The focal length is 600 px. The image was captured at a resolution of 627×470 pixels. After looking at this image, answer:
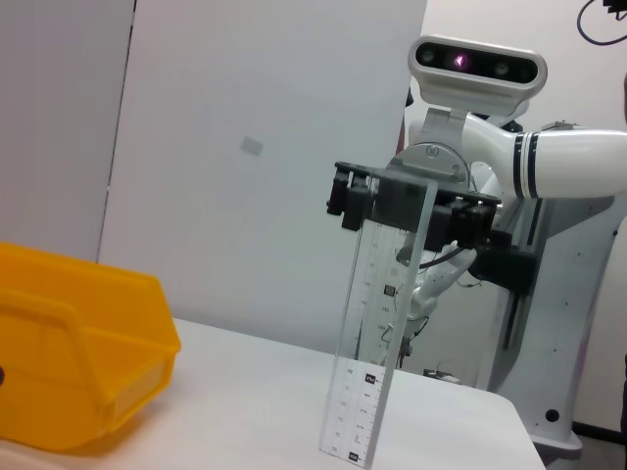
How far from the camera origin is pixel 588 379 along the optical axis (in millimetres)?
2676

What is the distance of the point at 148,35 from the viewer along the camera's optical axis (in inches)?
33.90

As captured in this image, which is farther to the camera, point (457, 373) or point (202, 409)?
point (457, 373)

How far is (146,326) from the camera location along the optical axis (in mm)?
563

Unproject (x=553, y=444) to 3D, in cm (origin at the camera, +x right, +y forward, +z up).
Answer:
(80.3, 196.9, -67.7)

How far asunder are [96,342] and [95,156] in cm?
35.3

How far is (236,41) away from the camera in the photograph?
851 millimetres

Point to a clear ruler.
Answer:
(384,323)

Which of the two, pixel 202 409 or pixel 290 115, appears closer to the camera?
pixel 202 409

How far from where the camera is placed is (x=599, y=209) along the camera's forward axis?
1.897 meters

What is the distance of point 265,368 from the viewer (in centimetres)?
72.8

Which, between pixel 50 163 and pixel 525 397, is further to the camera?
pixel 525 397

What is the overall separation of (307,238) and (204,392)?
0.305 meters

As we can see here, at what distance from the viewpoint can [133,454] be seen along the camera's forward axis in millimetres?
481

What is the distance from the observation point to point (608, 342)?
8.699 ft

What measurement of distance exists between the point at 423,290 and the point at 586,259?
0.517 metres

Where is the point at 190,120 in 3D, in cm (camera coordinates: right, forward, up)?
(-16.9, 86.5, 16.9)

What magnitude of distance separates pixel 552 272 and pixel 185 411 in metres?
1.653
